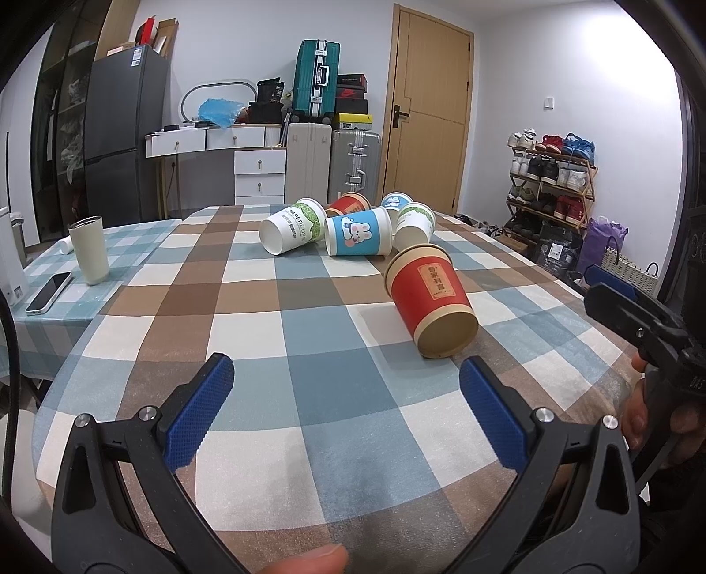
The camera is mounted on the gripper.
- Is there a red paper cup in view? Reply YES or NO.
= YES
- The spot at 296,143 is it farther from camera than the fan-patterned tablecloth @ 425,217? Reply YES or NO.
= not in the image
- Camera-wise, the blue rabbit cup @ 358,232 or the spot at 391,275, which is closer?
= spot at 391,275
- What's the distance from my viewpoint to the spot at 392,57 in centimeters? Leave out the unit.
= 190.6
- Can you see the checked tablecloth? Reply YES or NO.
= YES
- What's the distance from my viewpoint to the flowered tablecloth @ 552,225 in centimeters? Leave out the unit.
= not visible
